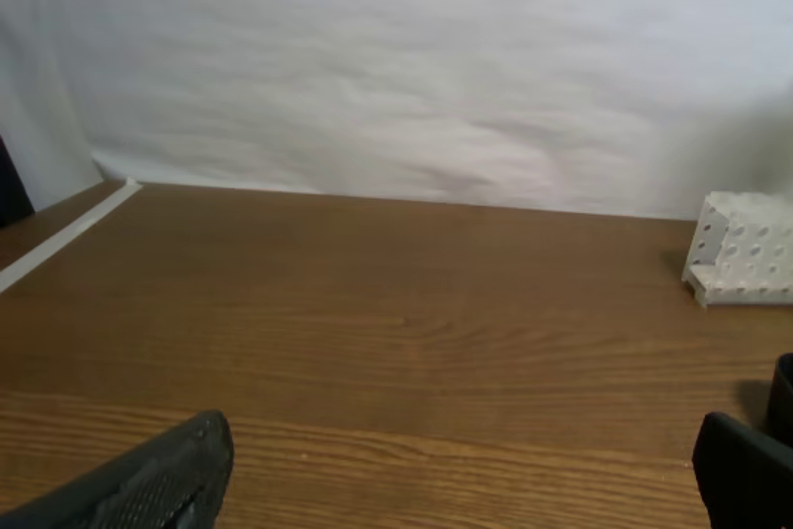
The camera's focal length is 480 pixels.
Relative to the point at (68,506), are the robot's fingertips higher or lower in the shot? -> higher
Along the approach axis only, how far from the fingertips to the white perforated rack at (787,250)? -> roughly 33.2cm
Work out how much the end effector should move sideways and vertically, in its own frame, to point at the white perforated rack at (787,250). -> right: 27.3cm, then down: 10.3cm
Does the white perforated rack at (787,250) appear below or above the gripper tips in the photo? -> above
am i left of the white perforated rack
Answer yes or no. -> yes
